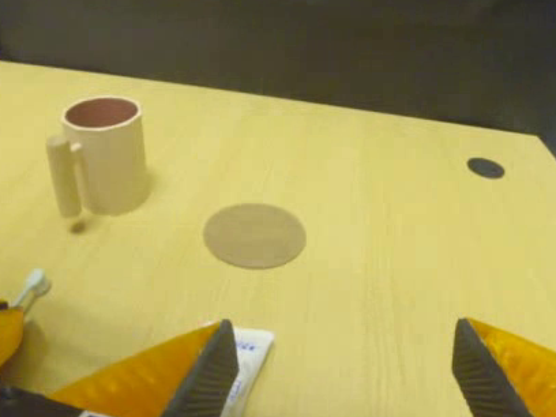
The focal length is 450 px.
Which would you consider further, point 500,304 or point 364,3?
point 364,3

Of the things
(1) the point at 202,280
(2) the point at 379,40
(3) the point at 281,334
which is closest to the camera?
(3) the point at 281,334

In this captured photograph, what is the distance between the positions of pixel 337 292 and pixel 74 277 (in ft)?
0.70

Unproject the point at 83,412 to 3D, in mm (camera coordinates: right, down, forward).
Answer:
(-47, 56, 85)

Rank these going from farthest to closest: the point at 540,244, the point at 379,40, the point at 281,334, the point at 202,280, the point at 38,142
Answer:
the point at 379,40 > the point at 38,142 > the point at 540,244 > the point at 202,280 > the point at 281,334

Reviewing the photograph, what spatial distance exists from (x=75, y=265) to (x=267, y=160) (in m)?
0.25

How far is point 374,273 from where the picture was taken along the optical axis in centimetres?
36.2

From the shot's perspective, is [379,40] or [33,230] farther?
[379,40]

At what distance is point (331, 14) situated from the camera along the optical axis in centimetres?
53.6

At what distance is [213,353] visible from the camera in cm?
13.2

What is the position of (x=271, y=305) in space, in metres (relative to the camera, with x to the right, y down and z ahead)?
(-0.007, 0.085, 0.329)

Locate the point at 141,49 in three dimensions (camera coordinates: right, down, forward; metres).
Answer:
(-0.227, -0.273, 0.629)

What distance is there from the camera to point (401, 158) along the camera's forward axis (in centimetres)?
51.6

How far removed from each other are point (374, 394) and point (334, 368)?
34 millimetres

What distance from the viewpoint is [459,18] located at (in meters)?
0.50

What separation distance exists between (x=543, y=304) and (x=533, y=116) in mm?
398

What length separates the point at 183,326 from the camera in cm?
30.6

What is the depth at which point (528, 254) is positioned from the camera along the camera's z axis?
15.08 inches

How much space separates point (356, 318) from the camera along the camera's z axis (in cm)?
32.2

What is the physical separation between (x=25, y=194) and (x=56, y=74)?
1.212 feet

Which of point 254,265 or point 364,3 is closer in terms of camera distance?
point 254,265

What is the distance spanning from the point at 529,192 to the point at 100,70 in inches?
27.15

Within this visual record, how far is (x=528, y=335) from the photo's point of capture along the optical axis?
0.30 m
